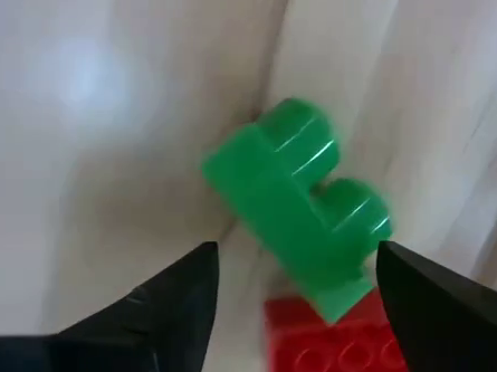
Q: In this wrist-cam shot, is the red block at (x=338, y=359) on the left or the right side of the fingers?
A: right
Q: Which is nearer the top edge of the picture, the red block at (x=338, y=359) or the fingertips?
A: the fingertips
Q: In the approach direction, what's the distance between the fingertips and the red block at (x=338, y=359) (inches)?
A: roughly 0.3 inches
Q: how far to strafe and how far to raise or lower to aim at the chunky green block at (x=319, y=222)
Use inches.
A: right: 0.2 inches / up: 0.4 inches
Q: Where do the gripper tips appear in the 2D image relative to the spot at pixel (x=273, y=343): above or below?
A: above
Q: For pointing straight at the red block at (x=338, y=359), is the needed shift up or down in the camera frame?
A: down
